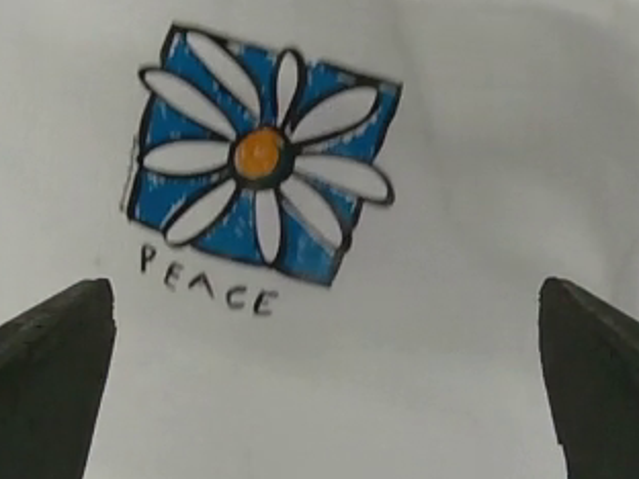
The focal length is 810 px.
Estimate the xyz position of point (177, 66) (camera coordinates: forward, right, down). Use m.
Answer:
(0.248, -0.044, -0.054)

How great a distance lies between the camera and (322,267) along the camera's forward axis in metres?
0.256

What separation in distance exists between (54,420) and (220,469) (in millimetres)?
175

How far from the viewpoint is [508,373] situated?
0.253 m

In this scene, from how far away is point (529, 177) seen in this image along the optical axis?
0.769ft

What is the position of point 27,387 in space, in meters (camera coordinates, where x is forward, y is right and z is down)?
(0.110, -0.039, 0.020)

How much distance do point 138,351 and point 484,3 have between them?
0.529 ft

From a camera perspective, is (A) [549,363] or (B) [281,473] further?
(B) [281,473]

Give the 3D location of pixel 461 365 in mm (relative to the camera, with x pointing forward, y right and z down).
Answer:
(255, 45, 39)

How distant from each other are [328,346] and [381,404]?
1.01 inches

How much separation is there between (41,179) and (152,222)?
41mm

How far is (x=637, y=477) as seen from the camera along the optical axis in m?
0.102

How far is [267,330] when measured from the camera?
267 mm

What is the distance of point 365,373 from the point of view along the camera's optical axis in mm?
263

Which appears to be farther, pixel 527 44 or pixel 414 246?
pixel 414 246

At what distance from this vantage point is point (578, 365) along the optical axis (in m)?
0.125

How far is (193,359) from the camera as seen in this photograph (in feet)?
0.905

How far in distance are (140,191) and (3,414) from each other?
166 millimetres

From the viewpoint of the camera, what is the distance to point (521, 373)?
25.2 cm

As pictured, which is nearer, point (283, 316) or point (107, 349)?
point (107, 349)

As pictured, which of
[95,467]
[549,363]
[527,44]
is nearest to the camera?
[549,363]

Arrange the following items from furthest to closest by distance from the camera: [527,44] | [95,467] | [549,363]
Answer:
[95,467], [527,44], [549,363]

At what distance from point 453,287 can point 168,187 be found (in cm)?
9.6
